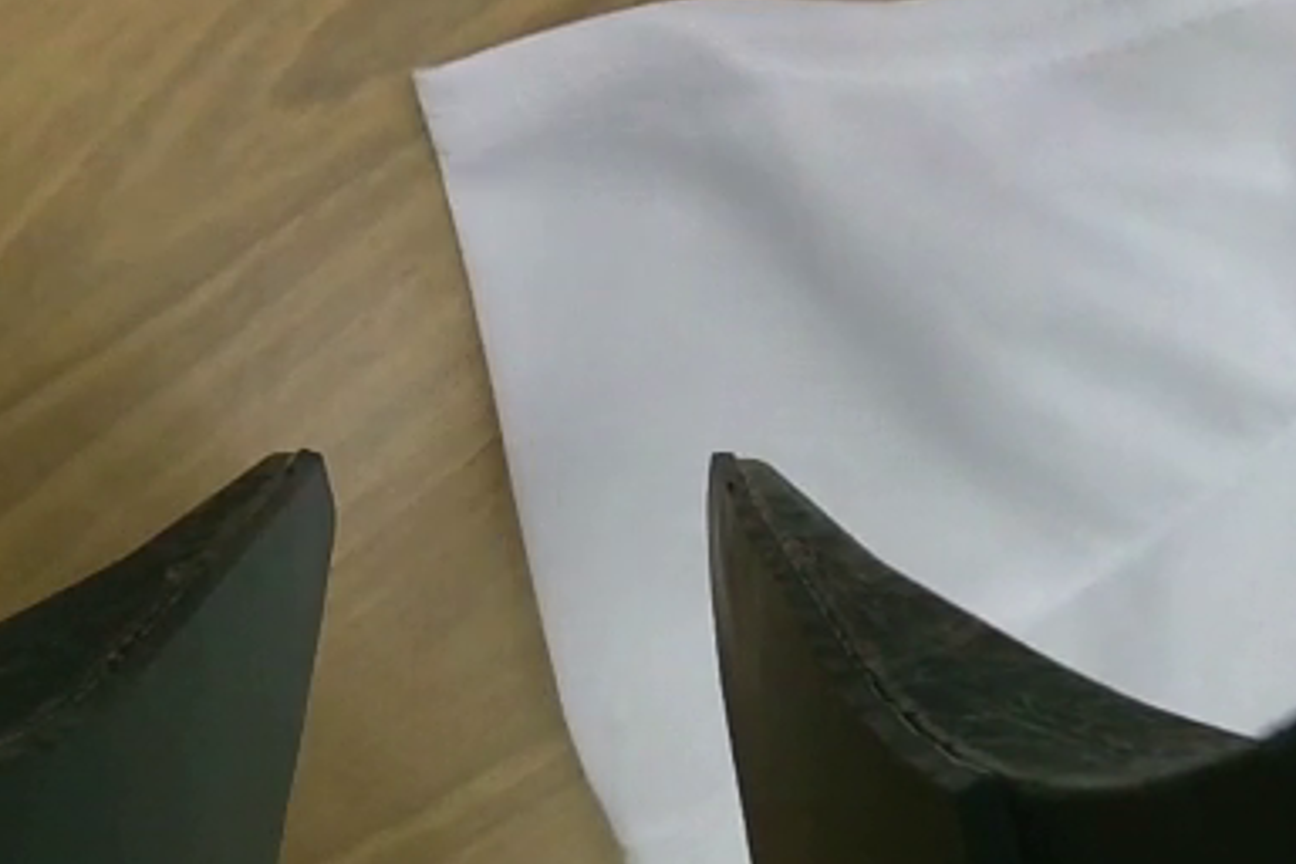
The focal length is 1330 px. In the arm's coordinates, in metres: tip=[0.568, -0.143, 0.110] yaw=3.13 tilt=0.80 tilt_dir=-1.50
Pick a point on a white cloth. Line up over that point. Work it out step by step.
White cloth: pixel (1101, 268)
Going straight down, the gripper lands at: (571, 386)
Offset right in the picture ~ 0.089 m
Offset up in the picture ~ 0.021 m
Picture right, in the arm's axes = (cos(yaw), sin(yaw)) = (cos(3.13), sin(3.13)) = (-1.000, 0.012)
Picture up, in the arm's axes = (-sin(yaw), cos(yaw)) = (-0.012, -1.000)
Move = offset right * picture right + offset up * picture up = 0.089 * (-1.000, 0.012) + 0.021 * (-0.012, -1.000) = (-0.089, -0.020) m
New position = tip + move = (0.568, -0.143) + (-0.089, -0.020) = (0.479, -0.163) m
Length of the move = sqrt((-0.089)**2 + (-0.020)**2) = 0.091 m
Lined up already (within 0.02 m)? 0.091 >= 0.02, so no
